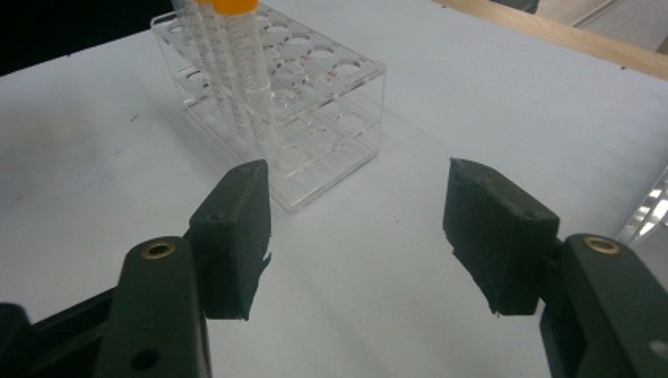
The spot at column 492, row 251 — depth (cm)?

Approximately 8.2 centimeters.

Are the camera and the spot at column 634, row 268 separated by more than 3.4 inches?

No.

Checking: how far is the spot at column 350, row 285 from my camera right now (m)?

Approximately 0.187 meters.

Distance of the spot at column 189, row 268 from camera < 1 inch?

No.

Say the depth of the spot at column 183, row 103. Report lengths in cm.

Approximately 29.6 centimeters.

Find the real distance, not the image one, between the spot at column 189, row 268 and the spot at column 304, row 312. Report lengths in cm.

Approximately 12.4 centimeters.

